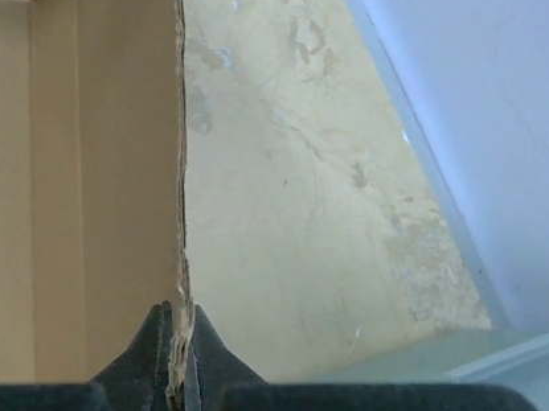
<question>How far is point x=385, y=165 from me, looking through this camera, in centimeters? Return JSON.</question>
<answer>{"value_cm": 54.5}</answer>
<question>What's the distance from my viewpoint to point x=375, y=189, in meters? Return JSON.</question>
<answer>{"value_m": 0.536}</answer>
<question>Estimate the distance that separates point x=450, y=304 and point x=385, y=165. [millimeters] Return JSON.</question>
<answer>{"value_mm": 150}</answer>
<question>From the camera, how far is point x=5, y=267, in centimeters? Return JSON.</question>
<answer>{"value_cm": 33.6}</answer>
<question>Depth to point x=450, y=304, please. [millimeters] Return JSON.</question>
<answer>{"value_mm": 579}</answer>
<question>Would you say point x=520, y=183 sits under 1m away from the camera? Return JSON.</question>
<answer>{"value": true}</answer>
